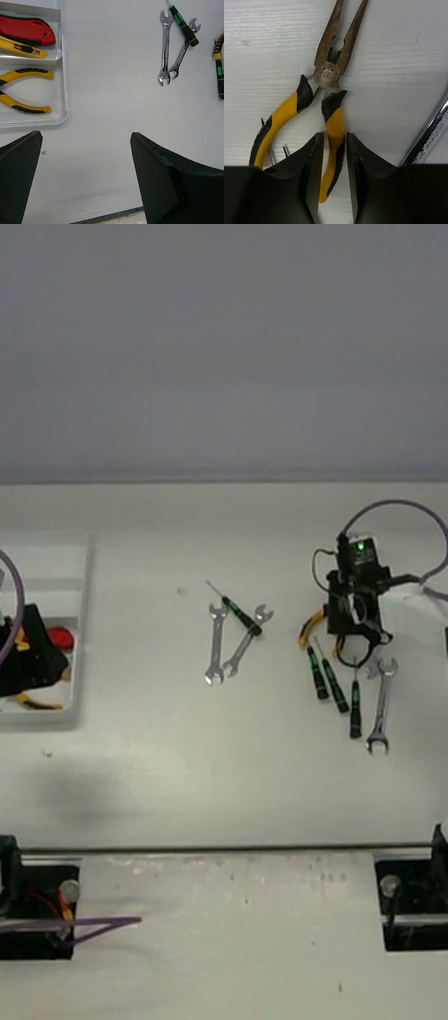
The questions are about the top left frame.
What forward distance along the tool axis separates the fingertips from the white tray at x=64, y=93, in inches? 5.0 in
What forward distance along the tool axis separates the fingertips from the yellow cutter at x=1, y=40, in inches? 6.5 in
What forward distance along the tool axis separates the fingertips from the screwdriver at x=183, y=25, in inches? 11.9 in
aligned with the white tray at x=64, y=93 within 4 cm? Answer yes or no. no
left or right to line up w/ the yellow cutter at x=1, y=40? left
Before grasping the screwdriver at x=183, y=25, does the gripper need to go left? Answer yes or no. no
